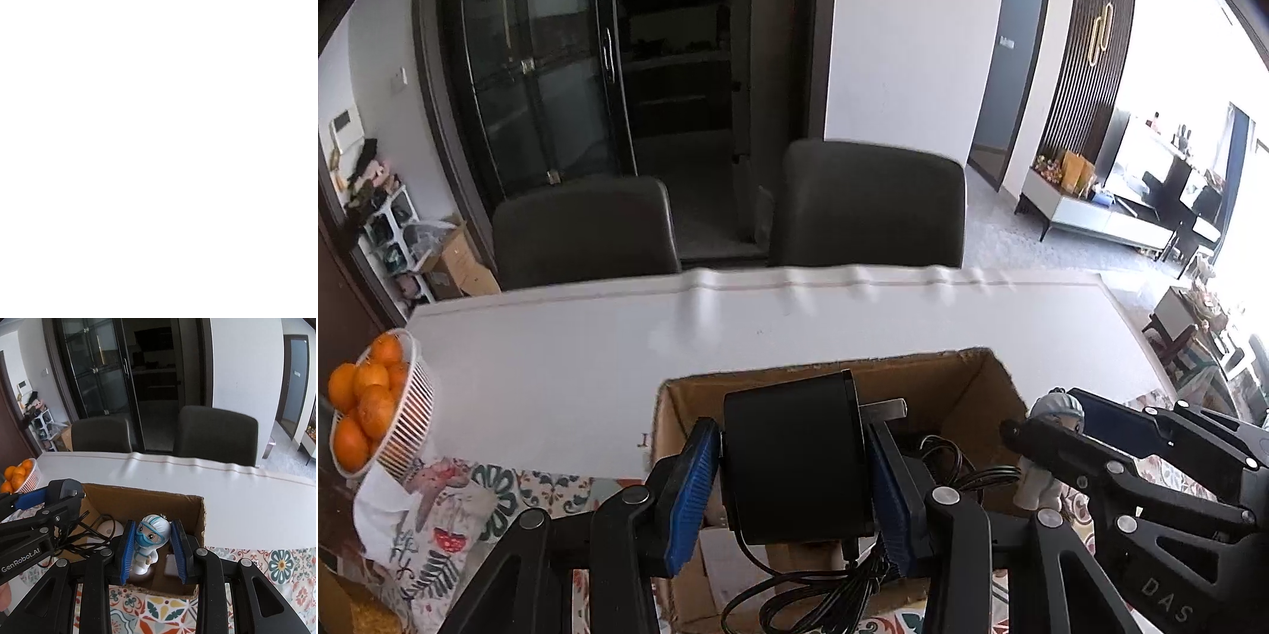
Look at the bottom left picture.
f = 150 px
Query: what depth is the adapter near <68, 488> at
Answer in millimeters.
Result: About 136 mm
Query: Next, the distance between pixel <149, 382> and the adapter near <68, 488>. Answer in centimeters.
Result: About 326.4 cm
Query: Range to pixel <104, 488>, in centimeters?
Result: About 25.8 cm
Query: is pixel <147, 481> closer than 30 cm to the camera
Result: No
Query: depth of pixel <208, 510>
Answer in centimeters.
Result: About 36.9 cm
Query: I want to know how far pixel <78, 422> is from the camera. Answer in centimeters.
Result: About 64.5 cm
